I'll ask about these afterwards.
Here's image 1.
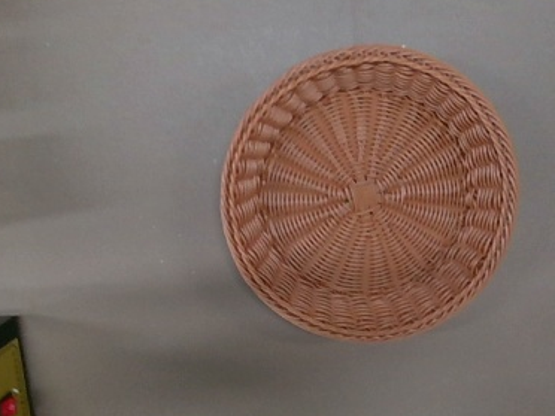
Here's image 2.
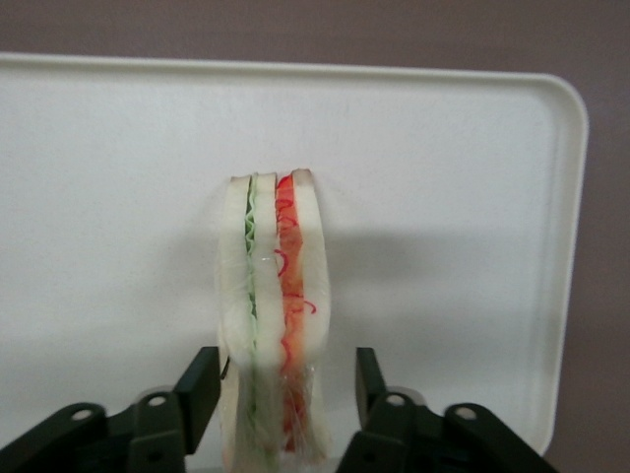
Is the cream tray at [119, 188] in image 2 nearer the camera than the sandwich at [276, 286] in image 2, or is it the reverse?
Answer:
Should be the sandwich.
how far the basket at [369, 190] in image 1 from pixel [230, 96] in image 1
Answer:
I'd say 0.175 m.
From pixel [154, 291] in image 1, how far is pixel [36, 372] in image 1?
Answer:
Looks like 0.169 m.
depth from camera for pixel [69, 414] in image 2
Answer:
About 0.104 m.
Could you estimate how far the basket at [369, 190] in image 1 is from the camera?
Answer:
I'd estimate 0.611 m.
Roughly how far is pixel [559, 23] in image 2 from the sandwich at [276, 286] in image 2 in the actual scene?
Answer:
I get 0.234 m.
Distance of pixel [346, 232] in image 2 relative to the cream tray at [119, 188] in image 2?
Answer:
My estimate is 0.132 m.
